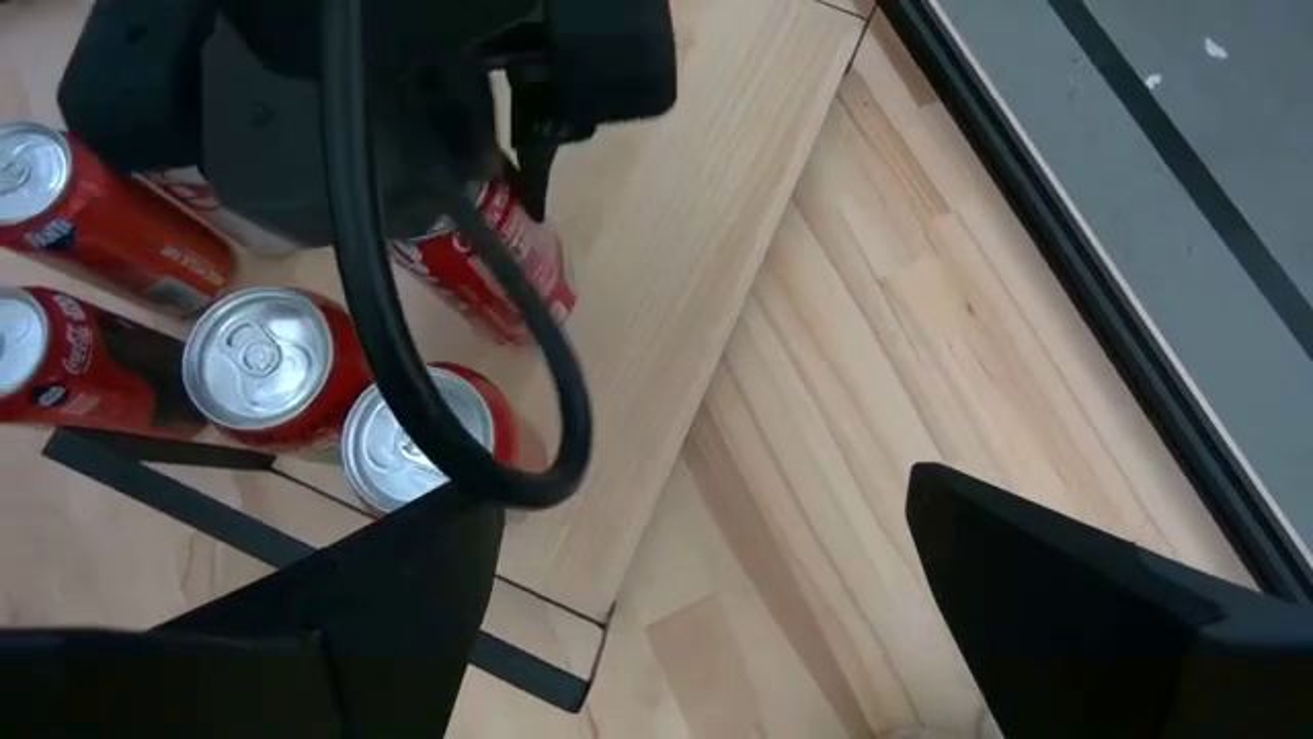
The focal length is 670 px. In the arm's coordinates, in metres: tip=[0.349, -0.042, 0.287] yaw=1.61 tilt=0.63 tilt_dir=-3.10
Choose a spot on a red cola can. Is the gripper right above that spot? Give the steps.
Red cola can: pixel (275, 370)
Going straight down, the gripper lands at: (674, 539)
Gap right in the image ≈ -0.150 m
Gap up in the image ≈ 0.055 m
Image right, in the arm's axes = (cos(yaw), sin(yaw)) = (cos(1.61), sin(1.61)) = (-0.039, 0.999)
Image up, in the arm's axes = (-sin(yaw), cos(yaw)) = (-0.999, -0.039)
Move = gap right × image right + gap up × image up = -0.150 × (-0.039, 0.999) + 0.055 × (-0.999, -0.039) = (-0.049, -0.152) m
Target = tip + move = (0.349, -0.042) + (-0.049, -0.152) = (0.300, -0.194) m
Length of the move = √((-0.049)² + (-0.152)²) = 0.160 m
Lined up (within 0.02 m)? 0.160 ≥ 0.02, so no
